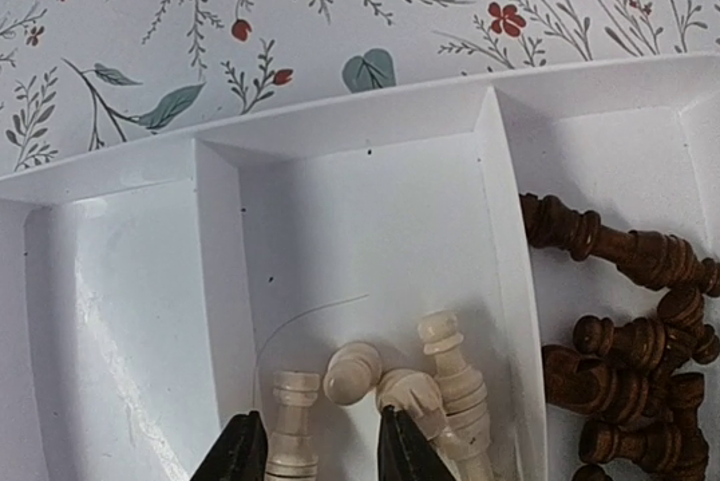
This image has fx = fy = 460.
(1) How far apart are the jaw tips and the white two-compartment tray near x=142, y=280? In centimeters, please. Answer in a sentence.
Solution: Distance is 8.7 centimetres.
(2) How far apart are the jaw tips and the pawn near x=353, y=374? In centimeters, please. Answer in a sentence.
Solution: Distance is 2.9 centimetres.
